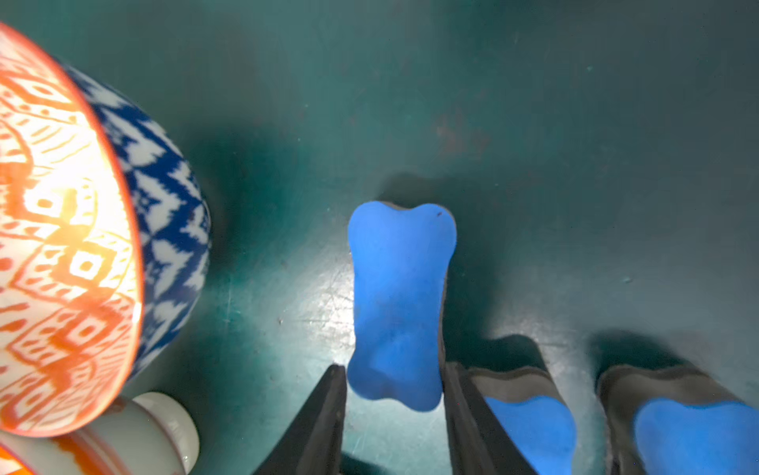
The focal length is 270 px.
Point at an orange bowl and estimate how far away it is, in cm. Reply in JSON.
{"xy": [69, 243], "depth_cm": 11.5}
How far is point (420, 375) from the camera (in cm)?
8.7
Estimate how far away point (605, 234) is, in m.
0.099
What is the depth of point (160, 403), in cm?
13.9
